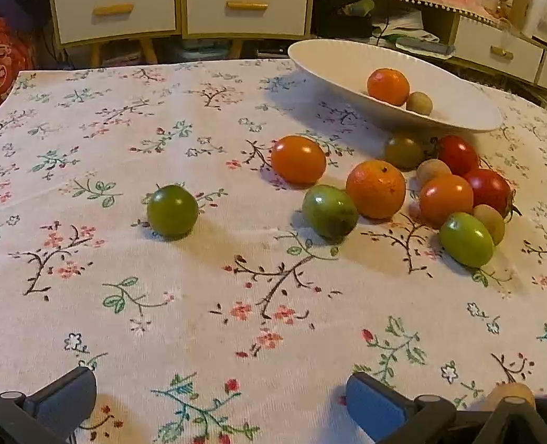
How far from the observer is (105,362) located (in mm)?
142

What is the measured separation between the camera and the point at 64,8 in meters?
0.91

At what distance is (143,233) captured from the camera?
204 mm

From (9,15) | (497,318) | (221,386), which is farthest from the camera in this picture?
(9,15)

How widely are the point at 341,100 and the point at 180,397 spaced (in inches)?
12.19

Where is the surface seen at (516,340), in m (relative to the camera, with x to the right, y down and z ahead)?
(0.132, 0.056, 0.173)

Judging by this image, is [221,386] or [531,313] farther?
[531,313]

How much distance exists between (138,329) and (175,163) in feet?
0.42

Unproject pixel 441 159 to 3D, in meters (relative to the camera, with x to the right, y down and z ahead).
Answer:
(0.123, -0.049, 0.267)

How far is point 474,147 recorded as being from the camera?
0.33 metres

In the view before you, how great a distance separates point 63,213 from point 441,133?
0.902 ft

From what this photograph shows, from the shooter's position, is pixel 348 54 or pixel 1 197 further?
pixel 348 54

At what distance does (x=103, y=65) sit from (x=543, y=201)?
1.22 m

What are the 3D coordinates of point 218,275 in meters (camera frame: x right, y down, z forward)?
(-0.026, 0.025, 0.186)

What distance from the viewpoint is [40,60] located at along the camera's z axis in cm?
109.0

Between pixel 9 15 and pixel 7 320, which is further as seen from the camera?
pixel 9 15

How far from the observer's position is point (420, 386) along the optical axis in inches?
5.88

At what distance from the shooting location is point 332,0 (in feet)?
3.47

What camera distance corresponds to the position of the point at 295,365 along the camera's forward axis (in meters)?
0.15

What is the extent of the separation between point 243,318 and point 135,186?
11.8 centimetres

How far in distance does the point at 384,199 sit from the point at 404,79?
0.600ft

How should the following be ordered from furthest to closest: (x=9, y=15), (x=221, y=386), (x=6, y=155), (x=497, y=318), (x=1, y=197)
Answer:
1. (x=9, y=15)
2. (x=6, y=155)
3. (x=1, y=197)
4. (x=497, y=318)
5. (x=221, y=386)

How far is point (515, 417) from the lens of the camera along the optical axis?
7.3 cm
